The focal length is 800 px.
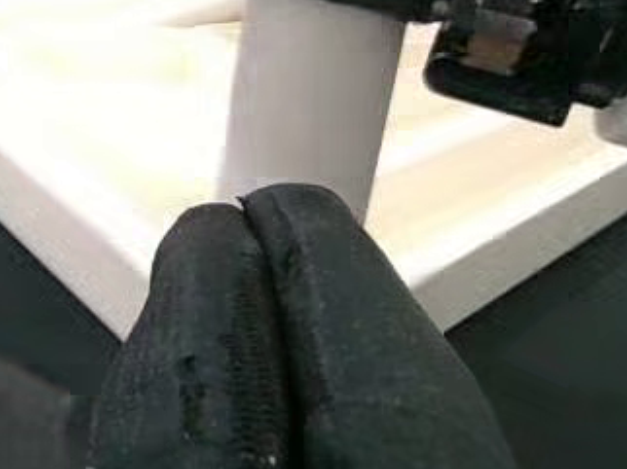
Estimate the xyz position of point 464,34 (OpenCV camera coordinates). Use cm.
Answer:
(2.7, -3.7, 14.6)

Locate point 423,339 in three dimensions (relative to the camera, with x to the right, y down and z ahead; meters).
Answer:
(0.009, 0.009, 0.069)

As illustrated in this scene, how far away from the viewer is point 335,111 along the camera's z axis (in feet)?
0.531

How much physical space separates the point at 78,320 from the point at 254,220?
7.46 inches

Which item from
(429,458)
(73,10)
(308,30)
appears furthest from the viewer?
(73,10)

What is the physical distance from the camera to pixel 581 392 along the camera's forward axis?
27.8 cm

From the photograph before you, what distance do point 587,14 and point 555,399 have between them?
0.543 feet

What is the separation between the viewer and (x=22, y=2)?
1.339 ft

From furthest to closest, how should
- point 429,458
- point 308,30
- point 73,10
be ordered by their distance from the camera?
point 73,10 > point 308,30 > point 429,458

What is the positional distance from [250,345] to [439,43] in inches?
3.96

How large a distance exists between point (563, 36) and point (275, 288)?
3.52 inches

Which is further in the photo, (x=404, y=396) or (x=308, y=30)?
(x=308, y=30)

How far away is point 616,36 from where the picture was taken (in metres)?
0.138

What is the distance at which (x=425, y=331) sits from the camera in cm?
7.0

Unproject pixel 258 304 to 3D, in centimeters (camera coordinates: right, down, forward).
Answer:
(-0.5, 0.6, 7.2)

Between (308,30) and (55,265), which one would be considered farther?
(55,265)

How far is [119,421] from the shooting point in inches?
2.49

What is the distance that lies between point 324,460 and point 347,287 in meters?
0.017

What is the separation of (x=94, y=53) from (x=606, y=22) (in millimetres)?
331

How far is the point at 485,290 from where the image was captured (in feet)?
0.973

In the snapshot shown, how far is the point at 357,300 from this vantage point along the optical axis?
7.1 centimetres

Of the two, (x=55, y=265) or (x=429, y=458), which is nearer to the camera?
(x=429, y=458)

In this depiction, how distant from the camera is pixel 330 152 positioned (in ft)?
0.550
